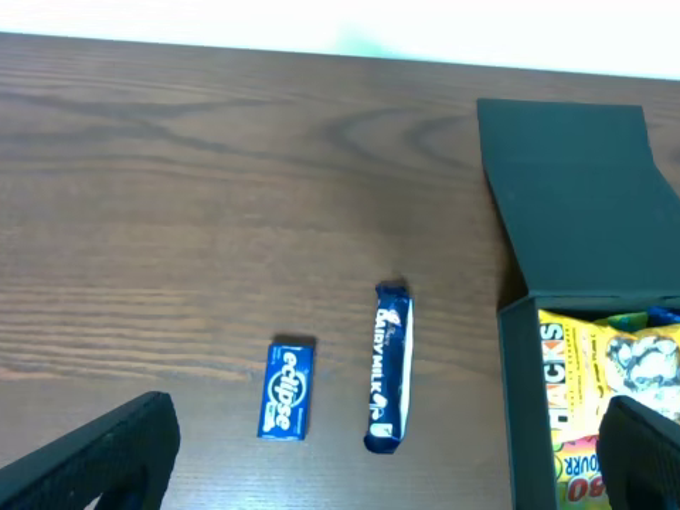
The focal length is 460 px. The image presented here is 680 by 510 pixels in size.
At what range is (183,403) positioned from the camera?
1.359ft

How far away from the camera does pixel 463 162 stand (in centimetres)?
48.3

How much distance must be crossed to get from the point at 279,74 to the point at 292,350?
0.988 ft

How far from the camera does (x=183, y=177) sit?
47.5 cm

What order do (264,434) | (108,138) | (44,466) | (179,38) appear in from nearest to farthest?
(44,466)
(264,434)
(108,138)
(179,38)

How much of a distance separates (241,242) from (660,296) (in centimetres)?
37.9

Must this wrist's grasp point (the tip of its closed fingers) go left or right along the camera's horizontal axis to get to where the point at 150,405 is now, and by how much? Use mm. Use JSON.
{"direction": "left", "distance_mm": 44}

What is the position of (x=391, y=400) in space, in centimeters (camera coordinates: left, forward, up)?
(-4.5, 39.1, -12.4)

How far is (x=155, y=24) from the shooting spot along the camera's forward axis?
0.504 metres

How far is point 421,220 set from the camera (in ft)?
1.522

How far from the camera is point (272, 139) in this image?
1.601 feet

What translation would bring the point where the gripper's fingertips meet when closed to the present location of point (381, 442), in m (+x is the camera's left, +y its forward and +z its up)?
(-0.027, 0.288, -0.123)

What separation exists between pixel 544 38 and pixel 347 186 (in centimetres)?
27.3

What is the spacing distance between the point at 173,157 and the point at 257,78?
125mm

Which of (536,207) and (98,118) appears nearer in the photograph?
(536,207)

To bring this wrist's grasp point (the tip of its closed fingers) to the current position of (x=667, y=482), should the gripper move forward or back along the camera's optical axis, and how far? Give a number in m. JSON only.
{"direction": "back", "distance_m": 0.027}

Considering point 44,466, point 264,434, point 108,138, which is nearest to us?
point 44,466

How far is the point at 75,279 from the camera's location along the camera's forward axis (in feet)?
1.461

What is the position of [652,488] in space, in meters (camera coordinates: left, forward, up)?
(-0.053, 0.073, -0.040)

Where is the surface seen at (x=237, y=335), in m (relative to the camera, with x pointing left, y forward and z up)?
(0.092, 0.431, -0.073)

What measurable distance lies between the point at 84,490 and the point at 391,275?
15.18 inches

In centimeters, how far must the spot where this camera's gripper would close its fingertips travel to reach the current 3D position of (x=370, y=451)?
32.4

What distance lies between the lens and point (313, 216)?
1.523 ft

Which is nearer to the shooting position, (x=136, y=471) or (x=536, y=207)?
(x=136, y=471)

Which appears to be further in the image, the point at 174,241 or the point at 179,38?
the point at 179,38

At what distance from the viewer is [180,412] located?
412mm

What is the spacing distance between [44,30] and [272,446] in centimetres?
49.4
